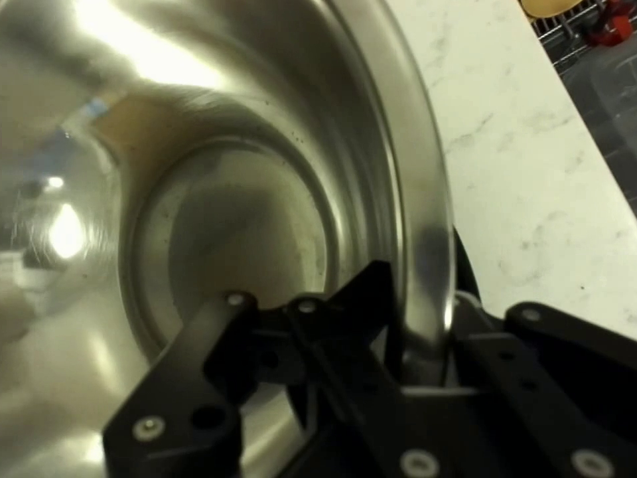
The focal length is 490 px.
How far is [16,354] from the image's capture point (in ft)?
0.720

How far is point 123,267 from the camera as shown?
24.7 cm

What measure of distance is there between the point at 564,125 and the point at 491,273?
0.088 meters

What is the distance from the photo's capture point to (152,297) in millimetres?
246

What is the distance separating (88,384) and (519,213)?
240mm

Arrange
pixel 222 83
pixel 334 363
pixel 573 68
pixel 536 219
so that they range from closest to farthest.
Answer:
pixel 334 363 < pixel 222 83 < pixel 536 219 < pixel 573 68

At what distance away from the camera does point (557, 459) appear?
72 mm

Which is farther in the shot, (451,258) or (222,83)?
(222,83)

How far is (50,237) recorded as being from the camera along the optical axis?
9.16 inches

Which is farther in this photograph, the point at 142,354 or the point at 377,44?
the point at 142,354

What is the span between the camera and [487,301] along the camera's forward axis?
28.3cm

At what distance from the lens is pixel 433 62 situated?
280 millimetres

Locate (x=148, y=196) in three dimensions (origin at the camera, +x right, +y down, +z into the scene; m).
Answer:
(-0.086, -0.022, 0.245)

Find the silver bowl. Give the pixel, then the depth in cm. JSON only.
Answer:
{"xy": [40, 299], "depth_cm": 23.1}

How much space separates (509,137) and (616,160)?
340mm

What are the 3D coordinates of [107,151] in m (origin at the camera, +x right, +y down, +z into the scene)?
(-0.102, -0.042, 0.232)

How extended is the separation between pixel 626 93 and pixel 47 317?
1.895 feet

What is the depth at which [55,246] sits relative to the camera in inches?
9.21
